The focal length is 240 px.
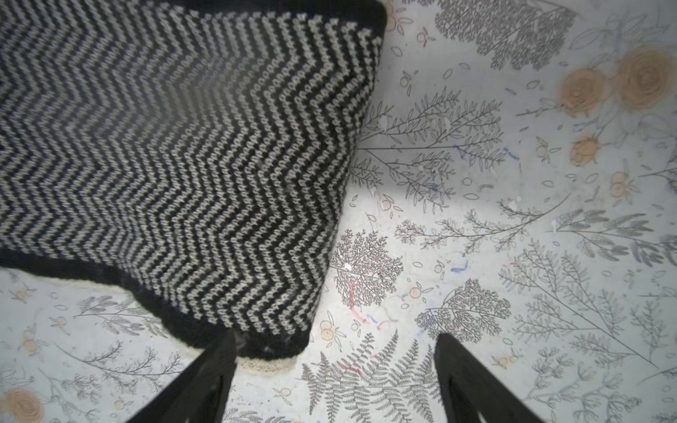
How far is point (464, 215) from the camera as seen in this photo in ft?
0.60

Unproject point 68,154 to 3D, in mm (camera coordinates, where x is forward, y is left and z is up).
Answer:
(186, 210, 41)

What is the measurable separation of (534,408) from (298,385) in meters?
0.21

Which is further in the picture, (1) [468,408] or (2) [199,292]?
(2) [199,292]

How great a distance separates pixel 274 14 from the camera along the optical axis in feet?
0.53

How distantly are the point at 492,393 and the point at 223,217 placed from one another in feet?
0.60

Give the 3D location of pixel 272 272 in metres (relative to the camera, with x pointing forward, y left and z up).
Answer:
(0.191, 0.051, -0.046)

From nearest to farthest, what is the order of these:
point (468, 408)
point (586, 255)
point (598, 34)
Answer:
point (468, 408)
point (598, 34)
point (586, 255)

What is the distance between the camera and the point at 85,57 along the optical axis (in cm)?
17.3

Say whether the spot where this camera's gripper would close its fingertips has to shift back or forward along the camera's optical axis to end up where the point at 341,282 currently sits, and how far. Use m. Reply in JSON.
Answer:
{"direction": "forward", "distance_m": 0.101}

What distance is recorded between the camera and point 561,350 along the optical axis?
199mm

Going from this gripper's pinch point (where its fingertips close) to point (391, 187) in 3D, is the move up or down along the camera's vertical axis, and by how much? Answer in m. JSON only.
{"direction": "up", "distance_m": 0.068}

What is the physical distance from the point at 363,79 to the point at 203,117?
120 millimetres

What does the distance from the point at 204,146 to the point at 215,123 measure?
0.059 ft

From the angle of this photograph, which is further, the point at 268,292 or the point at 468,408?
the point at 268,292

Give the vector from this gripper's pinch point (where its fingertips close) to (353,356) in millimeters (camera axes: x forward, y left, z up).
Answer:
(112, -15, -67)

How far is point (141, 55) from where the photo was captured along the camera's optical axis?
0.17 meters

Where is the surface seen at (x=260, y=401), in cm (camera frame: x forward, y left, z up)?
(21.8, 6.9, -16.4)

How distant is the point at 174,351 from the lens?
0.698ft

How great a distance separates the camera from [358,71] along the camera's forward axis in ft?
0.54

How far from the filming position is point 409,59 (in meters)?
0.17

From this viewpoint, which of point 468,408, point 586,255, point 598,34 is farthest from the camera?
point 586,255

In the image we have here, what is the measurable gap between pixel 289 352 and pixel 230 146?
16.7 centimetres

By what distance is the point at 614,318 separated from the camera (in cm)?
19.3

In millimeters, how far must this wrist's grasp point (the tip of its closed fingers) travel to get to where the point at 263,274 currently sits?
112
